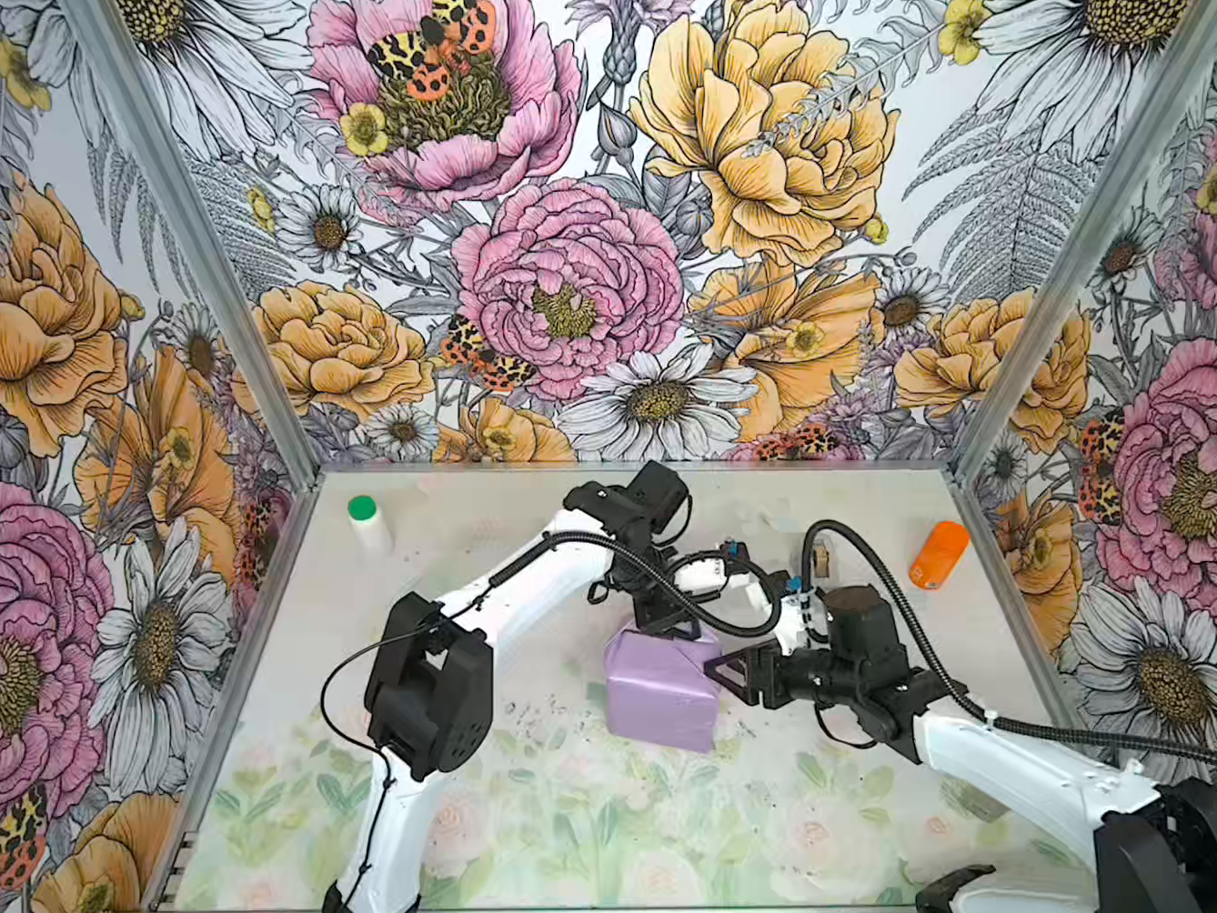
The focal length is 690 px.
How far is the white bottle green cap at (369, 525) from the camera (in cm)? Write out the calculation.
Opposite edges: (358, 492), (380, 558)
Physical size ~ 11.2 cm
Size in the image = sqrt((380 - 358)**2 + (558 - 492)**2) = 70 px
Depth = focal length * physical size / size in the image = 690 * 11.2 / 70 = 110.4 cm
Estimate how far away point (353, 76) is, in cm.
82.3
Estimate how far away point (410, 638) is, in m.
0.55
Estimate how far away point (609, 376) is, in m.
1.14
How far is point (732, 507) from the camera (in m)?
1.19
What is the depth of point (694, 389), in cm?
116.5
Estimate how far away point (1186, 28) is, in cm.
77.2
